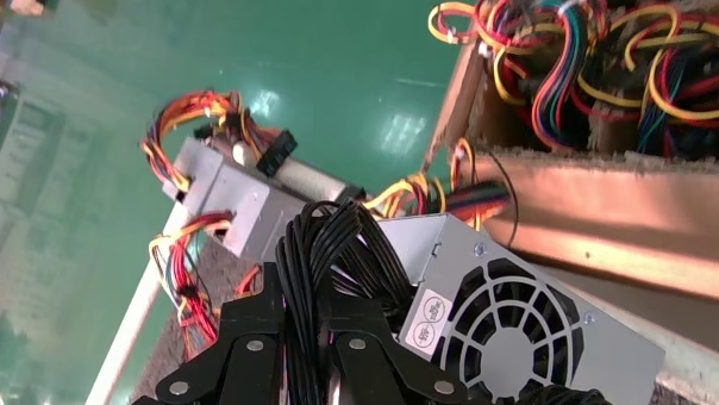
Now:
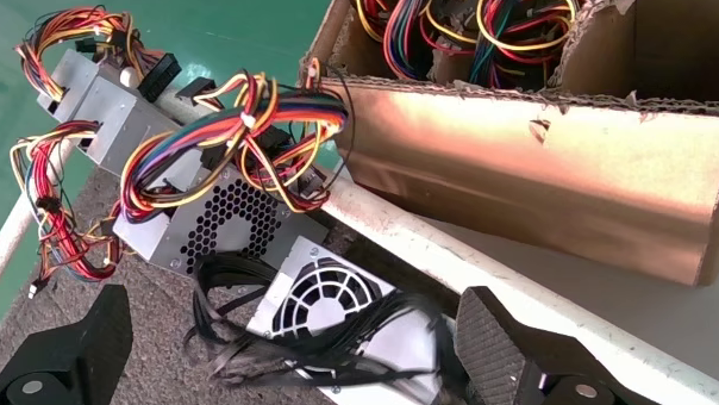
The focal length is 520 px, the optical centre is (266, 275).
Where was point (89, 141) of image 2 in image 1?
[225, 231]
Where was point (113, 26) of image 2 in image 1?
[224, 108]
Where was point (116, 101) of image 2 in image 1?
[246, 190]
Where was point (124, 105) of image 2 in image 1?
[257, 194]
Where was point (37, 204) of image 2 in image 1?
[177, 292]
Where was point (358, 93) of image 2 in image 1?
[509, 167]
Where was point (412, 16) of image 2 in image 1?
[566, 89]
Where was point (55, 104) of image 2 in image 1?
[182, 193]
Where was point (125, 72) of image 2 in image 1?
[237, 147]
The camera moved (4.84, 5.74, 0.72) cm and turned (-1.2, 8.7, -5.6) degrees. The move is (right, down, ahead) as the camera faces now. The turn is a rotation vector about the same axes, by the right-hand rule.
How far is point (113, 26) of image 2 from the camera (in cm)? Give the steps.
Same point in image 1: (224, 108)
Lens distortion: small
Corrected for the turn = (224, 108) rotated by (1.2, -8.7, 5.6) degrees = (160, 85)
Shift in y = 85 - 26 = 59 px
Pixels from centre = 85 - 275 = -190 px
Depth = (focal length * move down - pixels from centre * move ahead) / shift = (520 * 5.74 - (-190) * 0.72) / 59 = (2984.8 - (-136.8)) / 59 = 3121.6 / 59 = 52.9 cm
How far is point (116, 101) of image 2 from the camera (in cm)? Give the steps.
Same point in image 1: (246, 190)
Lens distortion: small
Corrected for the turn = (246, 190) rotated by (1.2, -8.7, 5.6) degrees = (175, 172)
Shift in y = 172 - 101 = 71 px
Pixels from centre = 172 - 275 = -103 px
Depth = (focal length * move down - pixels from centre * move ahead) / shift = (520 * 5.74 - (-103) * 0.72) / 71 = (2984.8 - (-74.16)) / 71 = 3058.96 / 71 = 43.1 cm
